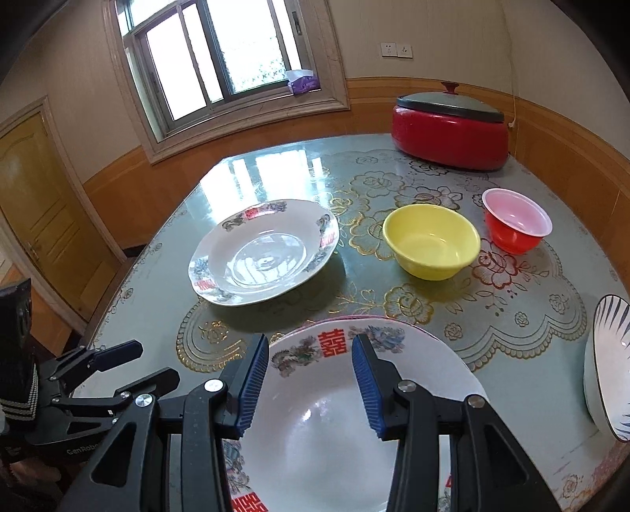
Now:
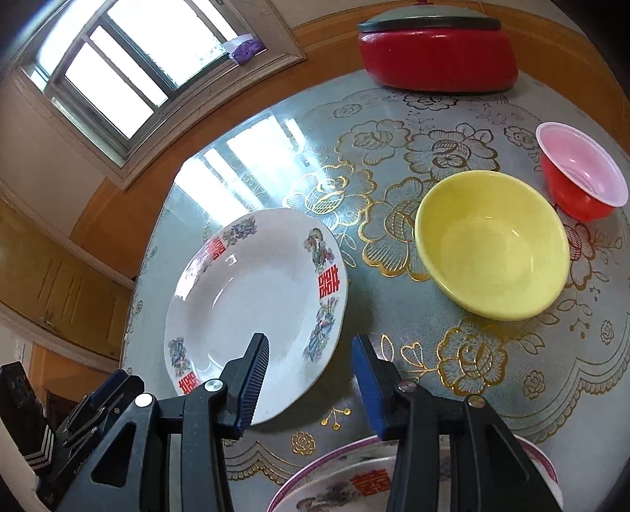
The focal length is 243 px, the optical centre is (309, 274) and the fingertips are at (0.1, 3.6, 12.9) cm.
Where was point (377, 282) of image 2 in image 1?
[354, 255]
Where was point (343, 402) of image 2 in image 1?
[316, 316]
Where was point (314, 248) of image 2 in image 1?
[322, 224]
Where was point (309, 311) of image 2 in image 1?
[309, 255]
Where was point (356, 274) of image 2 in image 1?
[342, 249]
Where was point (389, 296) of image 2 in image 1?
[360, 263]
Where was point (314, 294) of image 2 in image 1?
[314, 245]
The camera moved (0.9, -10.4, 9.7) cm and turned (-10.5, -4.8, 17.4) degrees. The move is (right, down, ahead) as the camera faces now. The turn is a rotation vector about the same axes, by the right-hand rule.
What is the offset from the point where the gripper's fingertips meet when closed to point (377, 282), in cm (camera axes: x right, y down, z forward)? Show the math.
Match in image 1: (354, 255)
Lens distortion: small
With the camera's turn undone = (354, 255) rotated by (10.5, 4.8, -17.4) degrees = (362, 192)
Parallax in y = 192 - 282 = -90 px
Pixels from centre = 192 - 274 = -82 px
Depth = (focal length * move down - pixels from centre * move ahead) / parallax = (243 * (-10.4) - (-82) * 9.7) / (-90) = (-2527.2 - (-795.4)) / (-90) = -1731.8 / (-90) = 19.2 cm
Right of the camera = (x - centre x) * depth / focal length = (377 - 309) * 19.2 / 243 = 5.4 cm
Down from the camera = (y - centre y) * depth / focal length = (282 - 274) * 19.2 / 243 = 0.6 cm
Offset = (right, down, depth) - fingertips = (5.4, 0.6, 19.2) - (0.1, 3.6, 12.9) = (5.3, -3.0, 6.3) cm
Between the fingers? no
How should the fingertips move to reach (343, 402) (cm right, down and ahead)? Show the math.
Match in image 1: (316, 316)
Lens distortion: too large to triangulate
Depth: about 16.1 cm
Right of the camera: about 2.5 cm
Down from the camera: about 9.5 cm
Offset = (right, down, depth) - fingertips = (2.5, 9.5, 16.1) - (0.1, 3.6, 12.9) = (2.4, 5.9, 3.2) cm
Between the fingers? no
